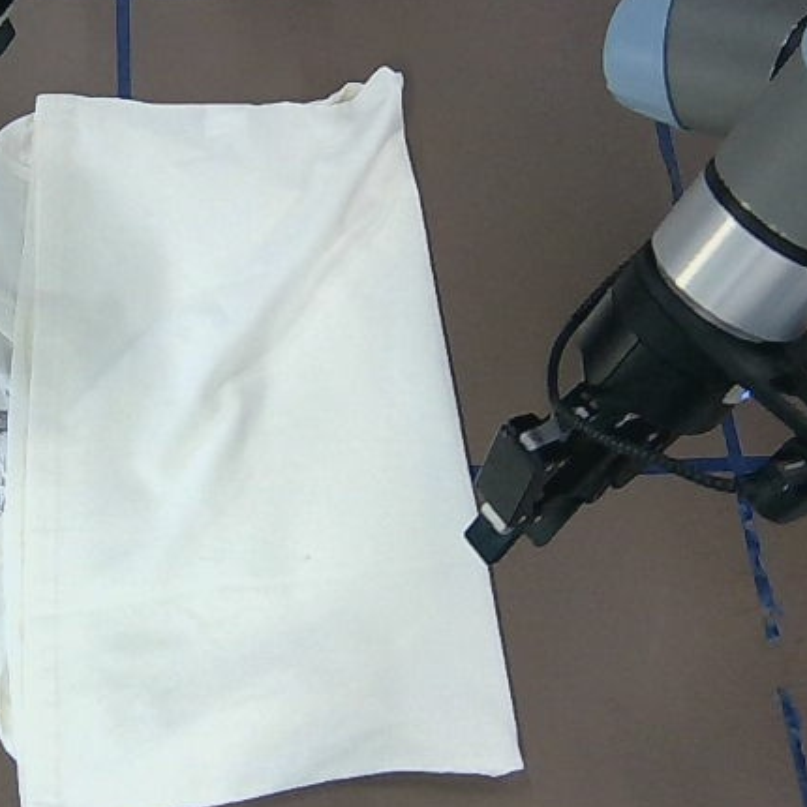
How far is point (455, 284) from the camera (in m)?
0.91
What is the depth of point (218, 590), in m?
0.80
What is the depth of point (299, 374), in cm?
86.2
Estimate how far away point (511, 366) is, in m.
0.88
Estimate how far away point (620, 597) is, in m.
0.82
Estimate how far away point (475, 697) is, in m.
0.77
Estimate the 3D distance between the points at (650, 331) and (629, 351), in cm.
1.3
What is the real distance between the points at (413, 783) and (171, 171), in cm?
43.0
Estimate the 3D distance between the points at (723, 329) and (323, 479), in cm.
34.4
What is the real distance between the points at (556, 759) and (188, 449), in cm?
29.1
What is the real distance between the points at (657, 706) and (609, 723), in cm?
3.2
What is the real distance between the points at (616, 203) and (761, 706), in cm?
35.5
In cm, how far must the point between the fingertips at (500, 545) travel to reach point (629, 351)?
15.8
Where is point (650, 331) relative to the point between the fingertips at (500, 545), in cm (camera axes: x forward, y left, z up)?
-11.2, -4.0, 11.2
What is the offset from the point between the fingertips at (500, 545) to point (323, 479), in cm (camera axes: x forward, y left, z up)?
16.2, 7.8, 1.3
